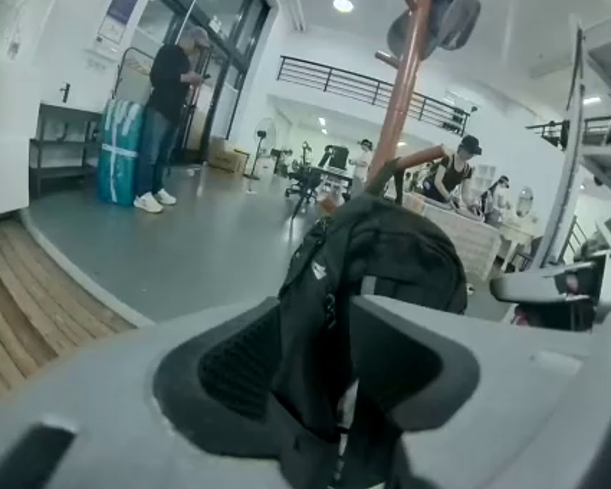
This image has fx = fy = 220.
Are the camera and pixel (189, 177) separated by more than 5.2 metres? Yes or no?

no

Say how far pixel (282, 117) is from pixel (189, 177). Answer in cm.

373.1 centimetres

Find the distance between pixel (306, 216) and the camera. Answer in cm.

317.7 centimetres

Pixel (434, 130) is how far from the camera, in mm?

4711 millimetres

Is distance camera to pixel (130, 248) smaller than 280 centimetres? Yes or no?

yes

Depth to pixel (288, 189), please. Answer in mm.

4044 millimetres

